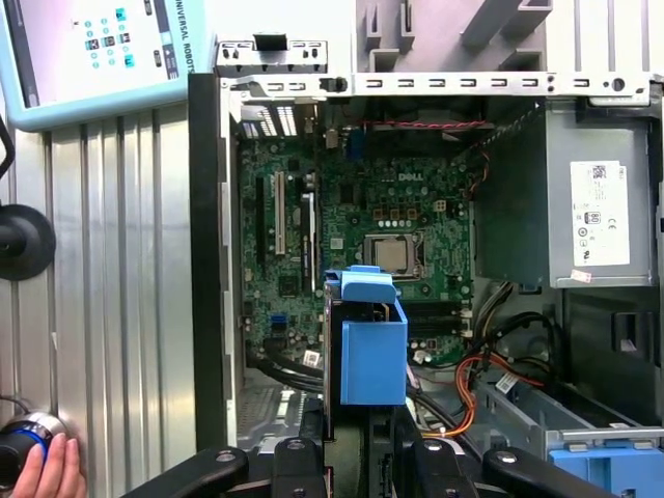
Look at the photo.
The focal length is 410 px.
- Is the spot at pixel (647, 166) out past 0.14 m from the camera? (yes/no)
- Yes.
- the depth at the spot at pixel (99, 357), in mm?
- ~449 mm.
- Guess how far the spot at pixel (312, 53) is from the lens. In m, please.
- ~0.321 m.
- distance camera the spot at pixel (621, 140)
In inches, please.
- ~11.9 in.
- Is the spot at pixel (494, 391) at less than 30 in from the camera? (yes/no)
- Yes.
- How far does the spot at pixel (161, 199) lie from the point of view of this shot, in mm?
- ~450 mm.
